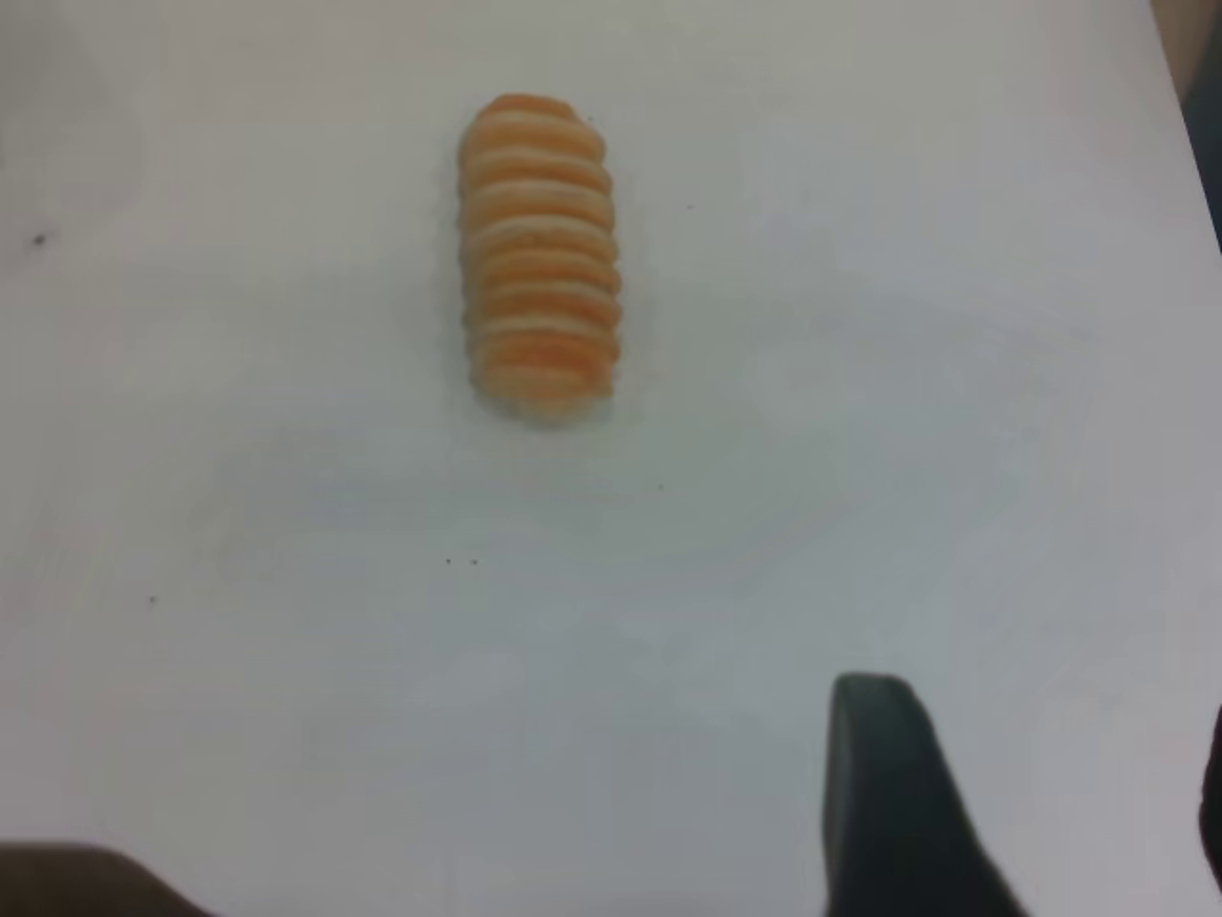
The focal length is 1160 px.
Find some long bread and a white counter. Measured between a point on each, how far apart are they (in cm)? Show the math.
Long bread: pixel (545, 268), depth ≈ 45.6 cm
White counter: pixel (917, 344), depth ≈ 50.0 cm
Gap across the image ≈ 16.0 cm
Depth gap = 50.0 − 45.6 = 4.4 cm
Straight-line distance = √(gap across the image² + depth gap²) = √(16.0² + 4.4²) = 16.6 cm
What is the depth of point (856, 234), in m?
0.52
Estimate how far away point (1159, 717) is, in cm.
43.6
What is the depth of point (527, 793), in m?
0.41
